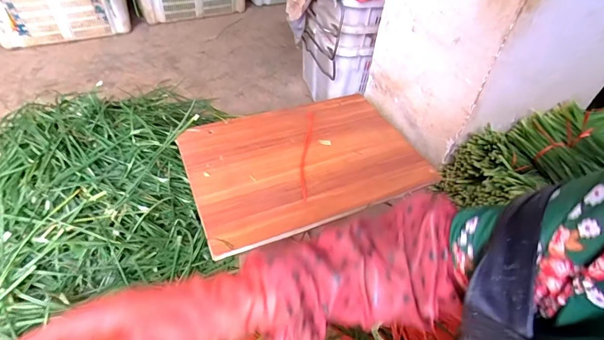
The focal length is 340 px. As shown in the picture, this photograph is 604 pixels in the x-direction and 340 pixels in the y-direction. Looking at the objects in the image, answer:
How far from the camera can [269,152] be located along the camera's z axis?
31.89 inches

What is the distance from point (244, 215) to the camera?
0.69m

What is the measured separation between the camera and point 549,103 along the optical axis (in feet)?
3.23

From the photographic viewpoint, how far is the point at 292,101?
4.922 ft

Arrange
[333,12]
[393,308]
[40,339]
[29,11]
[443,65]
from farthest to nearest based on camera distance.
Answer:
[29,11] > [333,12] > [443,65] > [393,308] > [40,339]

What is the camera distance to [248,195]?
0.72 metres

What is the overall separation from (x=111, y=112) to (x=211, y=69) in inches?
27.85

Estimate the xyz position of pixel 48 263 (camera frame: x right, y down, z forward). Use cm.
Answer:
(-53.8, 19.8, 71.8)

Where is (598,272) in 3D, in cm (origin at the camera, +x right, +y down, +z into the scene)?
(18.3, 6.3, 20.8)

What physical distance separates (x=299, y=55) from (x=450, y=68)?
3.334 feet

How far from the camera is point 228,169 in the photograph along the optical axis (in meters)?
0.77

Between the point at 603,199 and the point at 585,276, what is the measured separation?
0.05 meters

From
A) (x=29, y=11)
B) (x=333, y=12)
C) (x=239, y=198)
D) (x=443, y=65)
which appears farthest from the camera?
(x=29, y=11)

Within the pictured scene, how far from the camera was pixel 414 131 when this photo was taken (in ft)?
3.22

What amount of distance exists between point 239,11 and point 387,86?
4.154 feet

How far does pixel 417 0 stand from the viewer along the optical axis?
855mm

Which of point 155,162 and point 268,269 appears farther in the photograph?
point 155,162

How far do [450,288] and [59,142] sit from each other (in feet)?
2.81

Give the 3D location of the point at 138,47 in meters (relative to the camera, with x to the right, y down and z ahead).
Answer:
(-0.818, -0.614, 1.699)

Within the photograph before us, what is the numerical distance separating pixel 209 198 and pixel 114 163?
0.29 m

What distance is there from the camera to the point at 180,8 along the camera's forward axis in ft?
5.96

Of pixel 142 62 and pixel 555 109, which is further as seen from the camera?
pixel 142 62

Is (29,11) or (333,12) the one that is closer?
(333,12)
